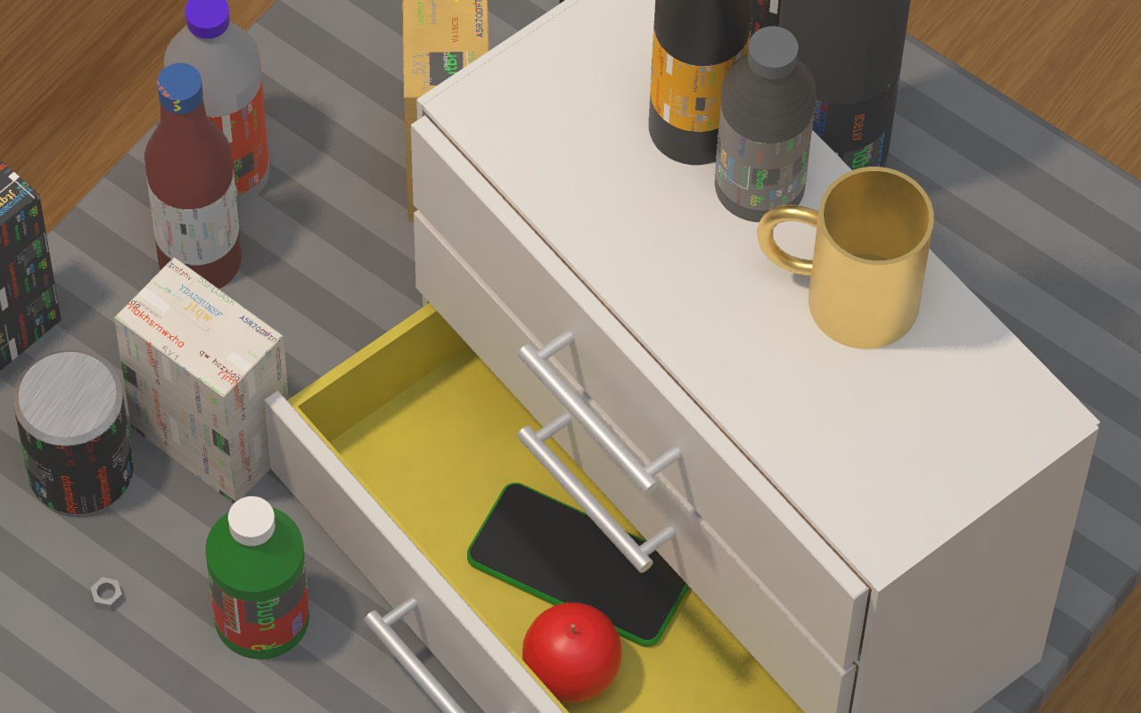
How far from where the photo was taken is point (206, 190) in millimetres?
3007

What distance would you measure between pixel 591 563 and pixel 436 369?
191 mm

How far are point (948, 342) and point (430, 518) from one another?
1.519 feet

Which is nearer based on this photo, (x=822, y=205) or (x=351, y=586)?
(x=822, y=205)

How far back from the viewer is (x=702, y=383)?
271.2 cm

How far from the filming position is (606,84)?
282.0 centimetres

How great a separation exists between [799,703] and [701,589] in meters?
0.100

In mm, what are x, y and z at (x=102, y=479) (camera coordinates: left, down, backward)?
(321, 85, -2997)

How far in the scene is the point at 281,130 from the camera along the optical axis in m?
3.192

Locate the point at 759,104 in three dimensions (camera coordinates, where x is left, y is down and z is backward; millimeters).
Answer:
(-115, -154, -2667)

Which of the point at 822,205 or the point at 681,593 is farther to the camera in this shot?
the point at 681,593

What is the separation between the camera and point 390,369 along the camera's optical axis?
303.7 centimetres

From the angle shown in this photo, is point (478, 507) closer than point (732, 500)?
No

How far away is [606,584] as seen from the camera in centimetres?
299.5

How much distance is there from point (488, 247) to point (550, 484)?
0.271m

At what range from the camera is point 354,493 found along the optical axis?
2925 mm

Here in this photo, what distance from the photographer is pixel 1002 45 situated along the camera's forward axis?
13.208 ft
